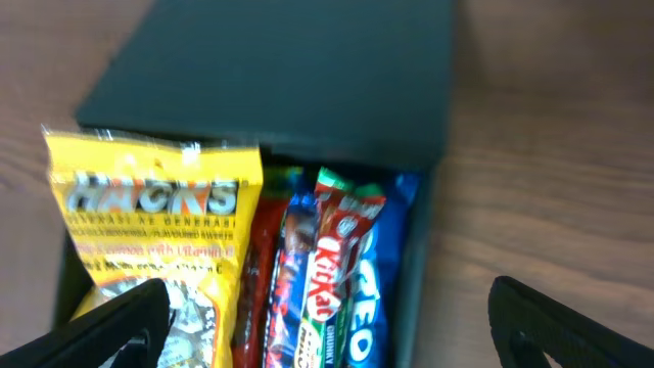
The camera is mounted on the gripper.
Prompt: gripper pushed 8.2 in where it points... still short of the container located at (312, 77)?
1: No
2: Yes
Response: 1

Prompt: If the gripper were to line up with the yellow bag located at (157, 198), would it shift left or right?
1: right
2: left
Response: 2

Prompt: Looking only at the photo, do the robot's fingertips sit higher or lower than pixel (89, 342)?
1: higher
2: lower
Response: 1

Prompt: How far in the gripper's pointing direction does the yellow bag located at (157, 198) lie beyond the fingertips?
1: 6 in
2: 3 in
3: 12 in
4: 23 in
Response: 2

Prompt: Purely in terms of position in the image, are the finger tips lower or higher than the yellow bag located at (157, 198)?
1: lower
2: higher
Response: 1

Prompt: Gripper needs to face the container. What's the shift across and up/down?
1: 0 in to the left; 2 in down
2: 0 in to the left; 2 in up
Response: 2

